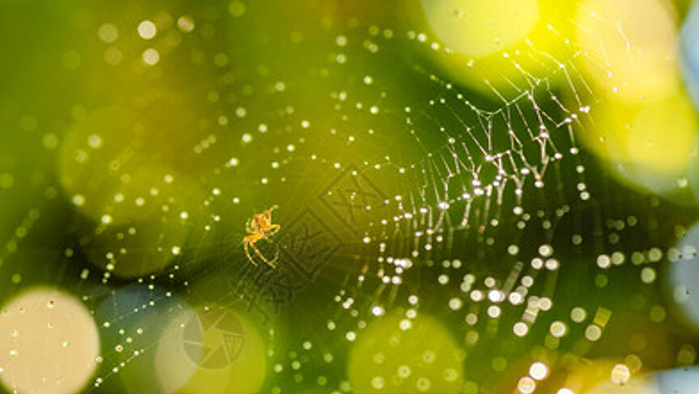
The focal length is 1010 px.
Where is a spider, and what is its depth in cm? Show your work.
Location: (257, 234)
Edges: (254, 264), (264, 211)
Apparent size = sqrt((264 - 254)^2 + (264 - 211)^2) = 54 px
Physical size: about 1.4 cm
Distance = focal length * physical size / apparent size = 1010 * 1.4 / 54 = 26.2 cm
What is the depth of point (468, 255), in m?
0.259
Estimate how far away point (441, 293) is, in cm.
25.4
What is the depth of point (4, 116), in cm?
21.7
